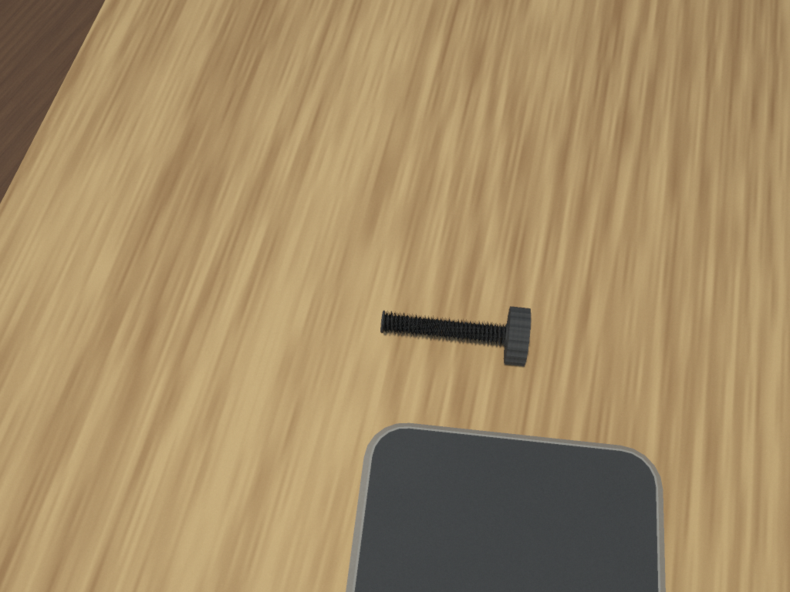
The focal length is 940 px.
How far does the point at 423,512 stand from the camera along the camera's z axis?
210 mm

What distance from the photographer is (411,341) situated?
0.786 feet

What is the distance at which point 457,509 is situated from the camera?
21.0 centimetres

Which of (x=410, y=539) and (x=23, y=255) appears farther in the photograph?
(x=23, y=255)

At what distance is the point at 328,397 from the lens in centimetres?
23.2

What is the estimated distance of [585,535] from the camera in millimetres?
207

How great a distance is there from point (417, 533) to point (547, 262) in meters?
0.083

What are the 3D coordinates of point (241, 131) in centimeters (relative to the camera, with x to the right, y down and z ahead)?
(-4.4, -4.8, 27.2)

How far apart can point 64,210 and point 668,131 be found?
0.565 ft

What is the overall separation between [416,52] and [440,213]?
0.195 feet

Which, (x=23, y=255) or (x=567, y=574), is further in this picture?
(x=23, y=255)

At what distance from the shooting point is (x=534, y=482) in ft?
0.700

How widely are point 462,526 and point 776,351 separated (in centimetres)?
9.4

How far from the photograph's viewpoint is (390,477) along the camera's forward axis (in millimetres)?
214

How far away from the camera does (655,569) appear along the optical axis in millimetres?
204

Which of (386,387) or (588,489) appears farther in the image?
(386,387)

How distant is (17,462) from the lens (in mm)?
224

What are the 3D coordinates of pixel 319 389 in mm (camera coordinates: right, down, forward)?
(-19, 23, 233)

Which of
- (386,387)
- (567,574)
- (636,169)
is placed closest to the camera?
(567,574)

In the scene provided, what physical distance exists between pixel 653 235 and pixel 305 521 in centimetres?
12.0

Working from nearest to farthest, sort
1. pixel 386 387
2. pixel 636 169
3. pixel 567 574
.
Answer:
1. pixel 567 574
2. pixel 386 387
3. pixel 636 169

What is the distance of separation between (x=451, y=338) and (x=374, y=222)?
44 mm

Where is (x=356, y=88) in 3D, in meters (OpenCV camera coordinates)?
(-0.012, -0.062, 0.280)
